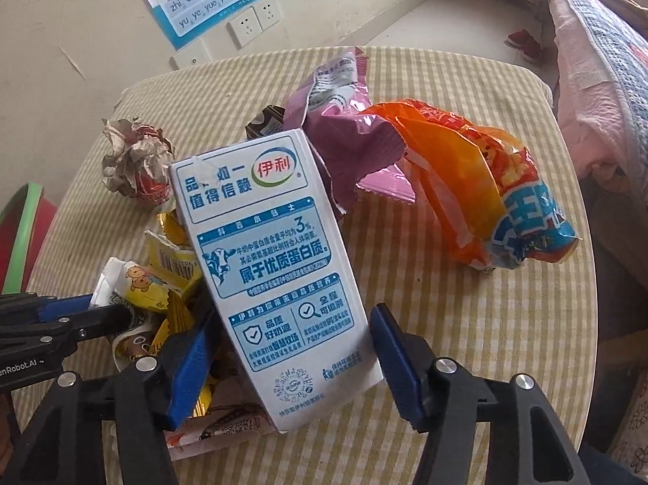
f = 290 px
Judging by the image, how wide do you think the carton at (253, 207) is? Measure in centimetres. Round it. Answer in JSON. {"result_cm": 5}
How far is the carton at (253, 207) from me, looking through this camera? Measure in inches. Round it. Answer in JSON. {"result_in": 4}
